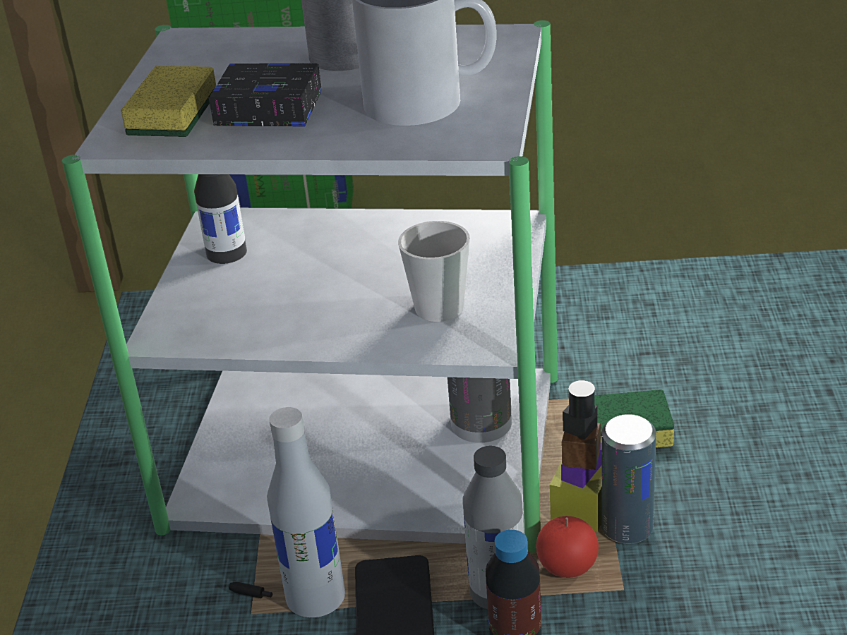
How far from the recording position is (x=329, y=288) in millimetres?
1433

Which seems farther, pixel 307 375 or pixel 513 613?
pixel 307 375

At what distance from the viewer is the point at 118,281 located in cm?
358.5

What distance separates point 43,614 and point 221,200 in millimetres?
458

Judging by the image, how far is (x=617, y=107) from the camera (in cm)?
421.3

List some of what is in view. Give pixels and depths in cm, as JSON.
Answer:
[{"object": "bottle", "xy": [513, 587], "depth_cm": 127.3}, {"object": "box", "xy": [265, 94], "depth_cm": 124.7}]

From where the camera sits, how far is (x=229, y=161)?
3.984 ft

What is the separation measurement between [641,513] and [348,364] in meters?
0.337

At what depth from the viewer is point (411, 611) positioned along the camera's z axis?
4.472 ft

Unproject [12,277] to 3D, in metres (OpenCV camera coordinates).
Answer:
(-1.084, -0.105, 3.674)

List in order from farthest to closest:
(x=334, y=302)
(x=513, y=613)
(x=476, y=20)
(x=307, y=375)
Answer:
1. (x=476, y=20)
2. (x=307, y=375)
3. (x=334, y=302)
4. (x=513, y=613)

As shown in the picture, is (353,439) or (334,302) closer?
(334,302)

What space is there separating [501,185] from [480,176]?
79 millimetres

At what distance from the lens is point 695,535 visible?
1433 millimetres

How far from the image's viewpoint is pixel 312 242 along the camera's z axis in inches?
59.38

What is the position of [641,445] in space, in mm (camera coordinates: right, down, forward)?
(212, 124, 1351)

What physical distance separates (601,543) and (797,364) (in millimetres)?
383

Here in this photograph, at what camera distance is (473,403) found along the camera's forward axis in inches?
59.87
